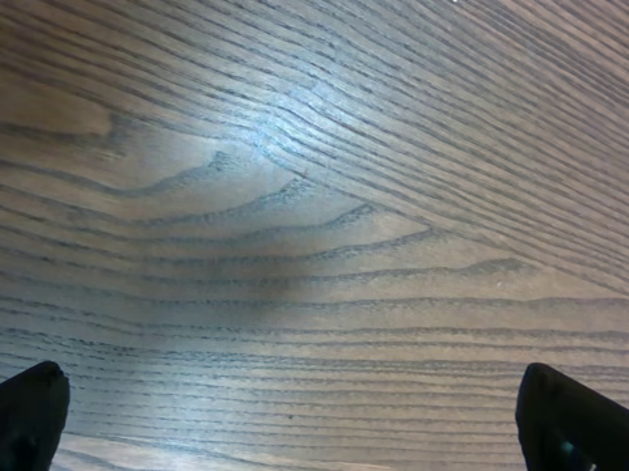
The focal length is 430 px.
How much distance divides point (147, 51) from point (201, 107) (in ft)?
0.079

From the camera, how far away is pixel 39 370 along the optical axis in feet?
0.271

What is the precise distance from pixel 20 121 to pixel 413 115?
139 millimetres

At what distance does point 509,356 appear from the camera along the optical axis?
22.2 centimetres

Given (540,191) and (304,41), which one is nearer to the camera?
(304,41)

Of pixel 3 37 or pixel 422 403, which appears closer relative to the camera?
pixel 3 37

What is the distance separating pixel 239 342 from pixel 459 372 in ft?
0.370

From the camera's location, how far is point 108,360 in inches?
6.17

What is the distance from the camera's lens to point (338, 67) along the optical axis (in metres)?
0.156

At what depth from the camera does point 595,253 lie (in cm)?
22.2

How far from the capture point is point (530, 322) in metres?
0.220

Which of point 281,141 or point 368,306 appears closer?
point 281,141

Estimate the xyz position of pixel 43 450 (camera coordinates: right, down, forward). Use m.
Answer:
(-0.054, 0.043, 0.081)

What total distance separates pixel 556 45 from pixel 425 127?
2.67 inches

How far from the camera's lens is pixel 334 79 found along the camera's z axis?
0.157m

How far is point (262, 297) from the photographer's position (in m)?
0.170

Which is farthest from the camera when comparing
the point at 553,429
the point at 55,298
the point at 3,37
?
the point at 55,298

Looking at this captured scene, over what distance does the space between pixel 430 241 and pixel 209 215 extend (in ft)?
0.314

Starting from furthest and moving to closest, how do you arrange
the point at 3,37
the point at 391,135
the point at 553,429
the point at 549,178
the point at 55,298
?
the point at 549,178 → the point at 391,135 → the point at 55,298 → the point at 3,37 → the point at 553,429

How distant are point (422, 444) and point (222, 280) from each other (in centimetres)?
13.9

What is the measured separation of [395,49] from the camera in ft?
0.528

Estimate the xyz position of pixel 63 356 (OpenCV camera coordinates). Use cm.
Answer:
(-9.3, 4.5, 15.1)

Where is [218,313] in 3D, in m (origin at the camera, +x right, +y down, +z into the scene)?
(-0.038, 0.031, 0.166)
